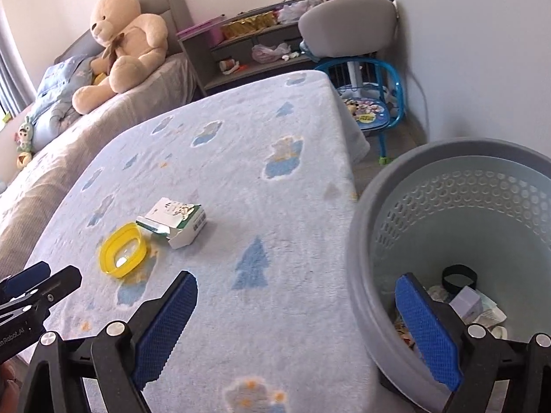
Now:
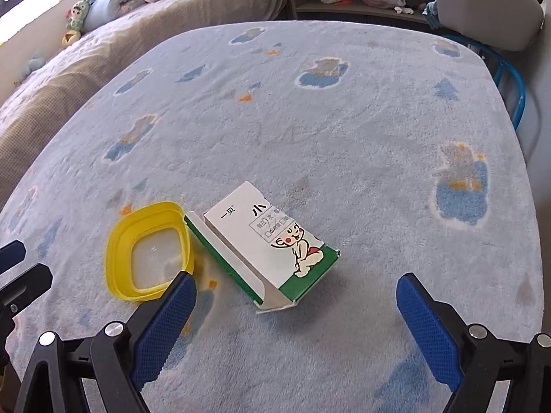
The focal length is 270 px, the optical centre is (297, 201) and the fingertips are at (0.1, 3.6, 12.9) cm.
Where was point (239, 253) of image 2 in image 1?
[158, 222]
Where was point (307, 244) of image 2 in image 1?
[187, 208]
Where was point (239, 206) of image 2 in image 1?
[159, 207]
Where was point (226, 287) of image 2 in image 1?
[162, 250]
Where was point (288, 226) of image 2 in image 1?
[180, 205]
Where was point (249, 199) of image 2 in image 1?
[163, 203]
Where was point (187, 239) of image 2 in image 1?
[141, 237]
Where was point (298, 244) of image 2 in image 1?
[184, 209]
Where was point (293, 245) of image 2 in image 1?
[181, 211]
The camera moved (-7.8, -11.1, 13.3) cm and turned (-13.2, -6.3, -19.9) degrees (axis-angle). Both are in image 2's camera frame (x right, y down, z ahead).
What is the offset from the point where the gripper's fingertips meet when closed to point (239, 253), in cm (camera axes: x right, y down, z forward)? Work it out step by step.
Match in image 1: (158, 222)
Lens distortion: large, but it mostly cancels out here
With the camera's turn undone = (158, 222) rotated by (13.2, 6.3, 19.9) degrees = (202, 118)
Disparity in y = 118 − 253 = -135 px
Pixels from centre = 118 − 201 = -83 px
Depth = (focal length × move down − pixels from centre × move ahead) ÷ disparity = (270 × (-11.1) − (-83) × 13.3) ÷ (-135) = (-2997 − (-1103.9)) ÷ (-135) = -1893.1 ÷ (-135) = 14.0 cm
Right of the camera = (x − centre x) × depth ÷ focal length = (239 − 297) × 14.0 ÷ 270 = -3.0 cm
Down from the camera = (y − centre y) × depth ÷ focal length = (253 − 201) × 14.0 ÷ 270 = 2.7 cm
From the fingertips = (right, down, depth) − fingertips = (-3.0, 2.7, 14.0) − (0.1, 3.6, 12.9) = (-3.1, -0.9, 1.1) cm
Between the fingers? maybe
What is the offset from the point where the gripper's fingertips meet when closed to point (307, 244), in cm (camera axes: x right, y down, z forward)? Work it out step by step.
Match in image 1: (187, 208)
Lens distortion: small
With the camera's turn undone = (187, 208) rotated by (13.2, 6.3, 19.9) degrees = (231, 114)
Disparity in y = 114 − 244 = -130 px
Pixels from centre = 114 − 201 = -87 px
Depth = (focal length × move down − pixels from centre × move ahead) ÷ disparity = (270 × (-11.1) − (-87) × 13.3) ÷ (-130) = (-2997 − (-1157.1)) ÷ (-130) = -1839.9 ÷ (-130) = 14.2 cm
Right of the camera = (x − centre x) × depth ÷ focal length = (307 − 297) × 14.2 ÷ 270 = 0.5 cm
Down from the camera = (y − centre y) × depth ÷ focal length = (244 − 201) × 14.2 ÷ 270 = 2.3 cm
From the fingertips = (right, down, depth) − fingertips = (0.5, 2.3, 14.2) − (0.1, 3.6, 12.9) = (0.4, -1.3, 1.3) cm
Between the fingers? no
